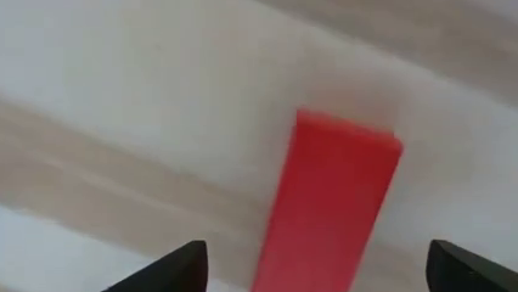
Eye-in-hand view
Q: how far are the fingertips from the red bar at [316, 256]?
The separation between the fingertips and the red bar at [316, 256] measures 1.4 centimeters.
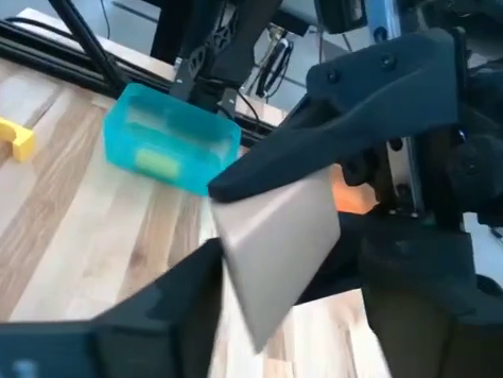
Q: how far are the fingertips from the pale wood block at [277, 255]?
The separation between the fingertips and the pale wood block at [277, 255] measures 1.2 centimeters.
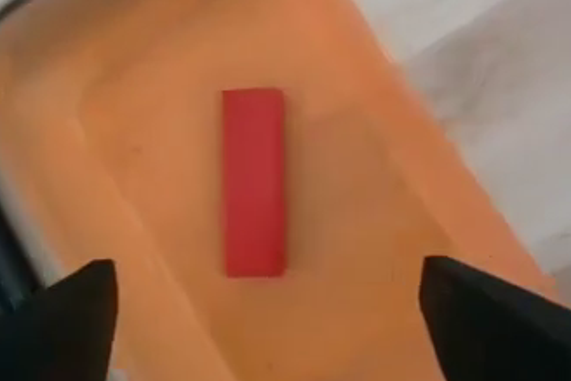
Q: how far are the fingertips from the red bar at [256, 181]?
The separation between the fingertips and the red bar at [256, 181] measures 12.1 centimeters.
